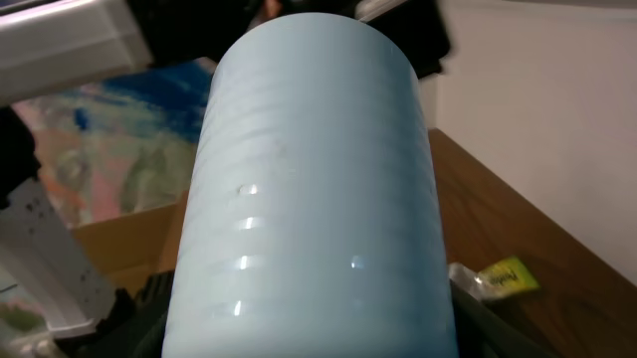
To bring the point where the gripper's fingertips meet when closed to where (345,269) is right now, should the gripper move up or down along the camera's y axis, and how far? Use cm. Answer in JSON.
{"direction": "up", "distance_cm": 1.8}

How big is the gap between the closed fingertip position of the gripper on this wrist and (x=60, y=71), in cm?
24.6

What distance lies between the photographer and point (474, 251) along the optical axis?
0.585 m

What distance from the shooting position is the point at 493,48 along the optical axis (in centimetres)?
66.9

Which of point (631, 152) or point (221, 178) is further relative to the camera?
point (631, 152)

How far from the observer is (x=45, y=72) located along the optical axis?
0.735 feet

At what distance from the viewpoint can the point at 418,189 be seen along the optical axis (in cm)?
7.8

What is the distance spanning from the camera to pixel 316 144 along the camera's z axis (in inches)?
2.72

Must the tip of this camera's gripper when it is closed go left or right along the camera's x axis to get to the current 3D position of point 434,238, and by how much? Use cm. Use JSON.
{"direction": "right", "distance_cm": 2.8}

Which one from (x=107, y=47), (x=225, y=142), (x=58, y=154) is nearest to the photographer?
(x=225, y=142)

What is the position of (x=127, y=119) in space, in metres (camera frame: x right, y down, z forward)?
(-0.524, -0.161, 0.897)

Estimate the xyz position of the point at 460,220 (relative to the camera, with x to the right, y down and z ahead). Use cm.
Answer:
(29.6, 8.8, 65.8)

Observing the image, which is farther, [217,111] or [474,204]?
[474,204]

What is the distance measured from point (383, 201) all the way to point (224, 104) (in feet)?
0.151

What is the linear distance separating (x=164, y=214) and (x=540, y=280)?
1.010 m

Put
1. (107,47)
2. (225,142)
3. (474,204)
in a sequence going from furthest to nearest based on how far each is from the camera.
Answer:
1. (474,204)
2. (107,47)
3. (225,142)

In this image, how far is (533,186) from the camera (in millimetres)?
643

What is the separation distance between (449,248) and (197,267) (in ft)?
2.007

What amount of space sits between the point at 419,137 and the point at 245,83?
0.157 ft

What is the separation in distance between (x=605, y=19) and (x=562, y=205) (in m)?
0.306

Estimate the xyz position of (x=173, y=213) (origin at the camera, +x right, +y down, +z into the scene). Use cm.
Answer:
(-42.3, 10.7, 96.3)

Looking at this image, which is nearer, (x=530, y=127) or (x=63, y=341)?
(x=63, y=341)

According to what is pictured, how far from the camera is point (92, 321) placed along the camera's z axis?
38.1cm

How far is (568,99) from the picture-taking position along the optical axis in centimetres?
51.7

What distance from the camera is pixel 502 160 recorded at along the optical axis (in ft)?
2.387

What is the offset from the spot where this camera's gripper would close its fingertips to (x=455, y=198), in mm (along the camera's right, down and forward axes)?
(312, 12, 623)

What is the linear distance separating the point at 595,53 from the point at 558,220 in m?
0.298
